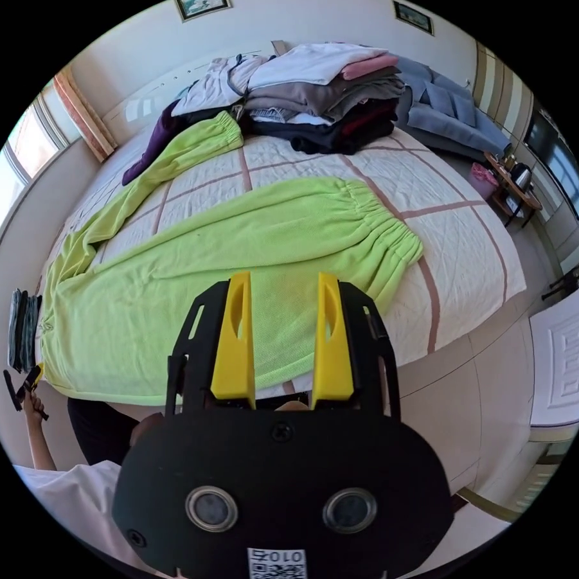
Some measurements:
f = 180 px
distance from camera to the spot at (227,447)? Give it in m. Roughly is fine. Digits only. 0.04
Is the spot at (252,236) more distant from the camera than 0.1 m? Yes.
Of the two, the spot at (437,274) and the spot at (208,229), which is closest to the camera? spot at (437,274)
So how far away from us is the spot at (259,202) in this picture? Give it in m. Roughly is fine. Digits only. 0.23
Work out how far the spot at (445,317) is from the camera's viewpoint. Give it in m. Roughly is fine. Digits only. 0.17
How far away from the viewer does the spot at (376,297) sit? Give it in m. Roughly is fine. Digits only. 0.16
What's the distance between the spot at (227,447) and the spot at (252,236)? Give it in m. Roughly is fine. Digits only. 0.21
